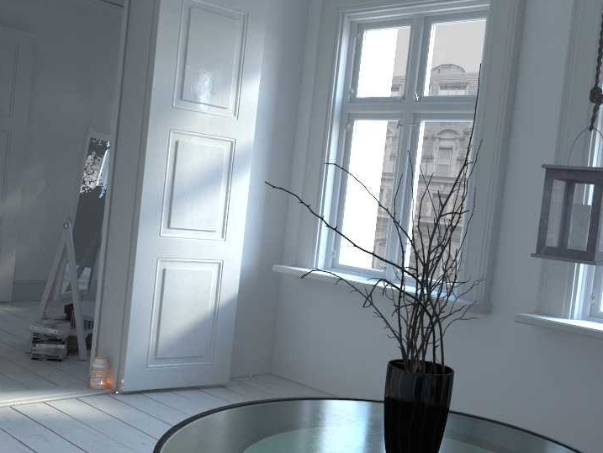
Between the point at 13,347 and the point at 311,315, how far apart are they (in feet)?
6.59

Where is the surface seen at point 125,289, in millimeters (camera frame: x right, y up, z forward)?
(-971, -348, 4207)

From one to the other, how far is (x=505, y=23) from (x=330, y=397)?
88.4 inches

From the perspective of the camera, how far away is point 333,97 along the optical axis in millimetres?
4661

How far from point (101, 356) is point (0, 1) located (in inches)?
147

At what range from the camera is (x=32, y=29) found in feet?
22.3

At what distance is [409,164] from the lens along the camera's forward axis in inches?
171

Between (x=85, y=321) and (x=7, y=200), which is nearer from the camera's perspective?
(x=85, y=321)

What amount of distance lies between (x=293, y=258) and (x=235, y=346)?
2.24 ft

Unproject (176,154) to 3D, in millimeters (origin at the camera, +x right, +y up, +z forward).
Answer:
(-696, 401, 4229)

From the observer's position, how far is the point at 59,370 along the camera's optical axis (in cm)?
457

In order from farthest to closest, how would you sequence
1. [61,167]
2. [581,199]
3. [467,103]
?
1. [61,167]
2. [467,103]
3. [581,199]

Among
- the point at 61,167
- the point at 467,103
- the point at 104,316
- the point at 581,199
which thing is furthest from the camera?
the point at 61,167

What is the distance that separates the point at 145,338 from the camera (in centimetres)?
422

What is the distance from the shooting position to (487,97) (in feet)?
12.6

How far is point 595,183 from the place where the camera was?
7.79 ft

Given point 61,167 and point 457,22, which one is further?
point 61,167

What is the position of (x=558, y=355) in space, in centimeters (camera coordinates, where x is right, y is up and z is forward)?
(125, -63, 355)

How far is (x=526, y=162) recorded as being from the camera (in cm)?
373

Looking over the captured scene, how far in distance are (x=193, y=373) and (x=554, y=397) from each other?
205cm

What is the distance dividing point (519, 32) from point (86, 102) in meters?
4.64

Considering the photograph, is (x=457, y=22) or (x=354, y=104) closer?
(x=457, y=22)

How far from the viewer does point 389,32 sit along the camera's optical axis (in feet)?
14.9
